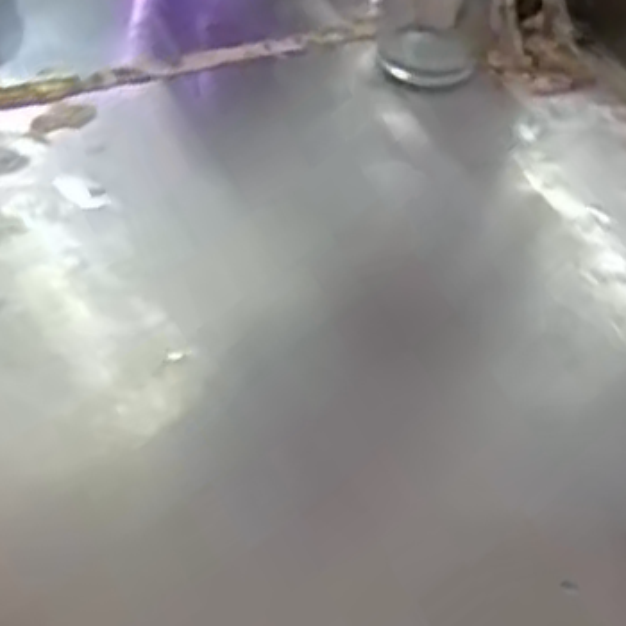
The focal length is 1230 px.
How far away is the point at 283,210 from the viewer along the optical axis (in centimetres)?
53.1

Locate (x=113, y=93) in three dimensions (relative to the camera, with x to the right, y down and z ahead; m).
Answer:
(-0.090, -0.099, 0.555)

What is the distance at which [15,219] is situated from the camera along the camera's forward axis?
493mm

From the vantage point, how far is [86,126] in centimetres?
53.9

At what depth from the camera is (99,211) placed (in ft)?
1.666

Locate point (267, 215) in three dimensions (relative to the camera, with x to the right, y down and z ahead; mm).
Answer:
(-20, -42, 527)

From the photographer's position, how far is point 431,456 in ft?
1.721

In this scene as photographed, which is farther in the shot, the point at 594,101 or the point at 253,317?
the point at 594,101

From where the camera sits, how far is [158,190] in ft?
1.697

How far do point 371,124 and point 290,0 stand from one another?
0.124m

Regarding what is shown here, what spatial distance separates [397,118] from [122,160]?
5.48 inches

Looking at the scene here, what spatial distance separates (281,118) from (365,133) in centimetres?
4.1

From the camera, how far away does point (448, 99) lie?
597mm

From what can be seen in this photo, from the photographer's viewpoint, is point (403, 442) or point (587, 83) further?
point (587, 83)

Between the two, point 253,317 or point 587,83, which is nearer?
point 253,317

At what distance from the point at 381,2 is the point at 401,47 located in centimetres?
3.1

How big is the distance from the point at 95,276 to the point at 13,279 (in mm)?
32

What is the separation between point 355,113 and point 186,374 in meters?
0.190

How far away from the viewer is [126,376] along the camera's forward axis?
438 millimetres

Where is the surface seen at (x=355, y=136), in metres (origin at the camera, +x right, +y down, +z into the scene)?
(0.020, -0.083, 0.577)

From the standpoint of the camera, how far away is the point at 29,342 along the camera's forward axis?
0.451 metres
